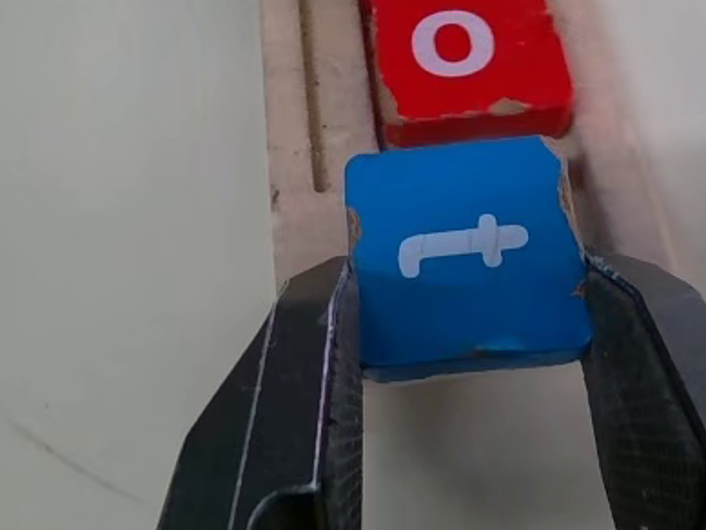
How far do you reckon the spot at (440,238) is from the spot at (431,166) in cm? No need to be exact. 1 cm
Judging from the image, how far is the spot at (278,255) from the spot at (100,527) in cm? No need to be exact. 5 cm
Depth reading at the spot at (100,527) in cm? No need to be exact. 11 cm
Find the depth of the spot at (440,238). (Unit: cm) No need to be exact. 10 cm
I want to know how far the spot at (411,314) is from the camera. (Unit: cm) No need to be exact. 9 cm
